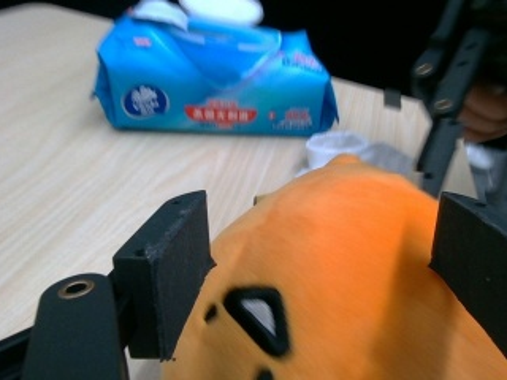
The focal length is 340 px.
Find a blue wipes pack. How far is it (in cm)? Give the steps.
Location: (198, 75)
Opposite edges: (98, 69), (330, 78)
Span in the image = √((330 - 98)² + (78 - 69)²) = 232 px
True span ≈ 18.9 cm
Depth = focal length · true span / span in the image = 340 · 18.9 / 232 = 27.7 cm
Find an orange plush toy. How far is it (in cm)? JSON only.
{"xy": [325, 304], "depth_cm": 10.4}
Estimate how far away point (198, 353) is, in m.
0.11
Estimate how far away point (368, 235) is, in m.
0.11
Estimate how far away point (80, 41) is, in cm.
41.2
